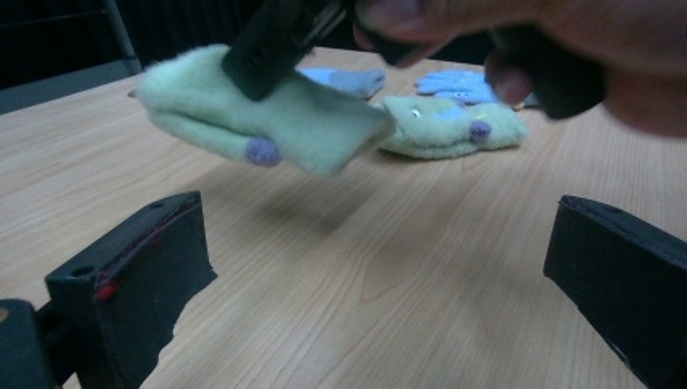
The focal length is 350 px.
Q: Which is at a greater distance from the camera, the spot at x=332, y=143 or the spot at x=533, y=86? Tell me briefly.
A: The spot at x=332, y=143 is more distant.
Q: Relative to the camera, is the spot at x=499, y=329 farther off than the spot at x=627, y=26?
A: Yes
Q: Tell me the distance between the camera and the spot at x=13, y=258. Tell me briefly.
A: Approximately 19.5 cm.
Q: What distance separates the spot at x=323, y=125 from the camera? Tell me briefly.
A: It's 15.7 cm away.
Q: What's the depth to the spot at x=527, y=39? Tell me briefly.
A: The depth is 11.8 cm.
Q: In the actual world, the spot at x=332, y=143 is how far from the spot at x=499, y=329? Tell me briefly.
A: Close to 10.4 cm.
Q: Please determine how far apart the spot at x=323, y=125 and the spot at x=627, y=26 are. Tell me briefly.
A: About 10.7 cm, straight-line.
